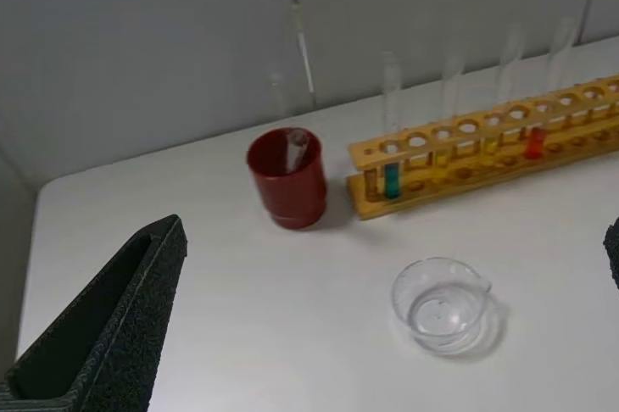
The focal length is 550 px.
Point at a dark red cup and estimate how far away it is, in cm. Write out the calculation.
Pixel: (291, 190)
Endpoints: (280, 128), (293, 229)
Size in the image = √((293 − 280)² + (229 − 128)²) = 102 px
True size ≈ 11.3 cm
Depth = focal length × true size / size in the image = 550 × 11.3 / 102 = 60.9 cm
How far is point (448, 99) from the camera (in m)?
0.722
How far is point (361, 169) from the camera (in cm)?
55.8
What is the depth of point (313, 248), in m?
0.605
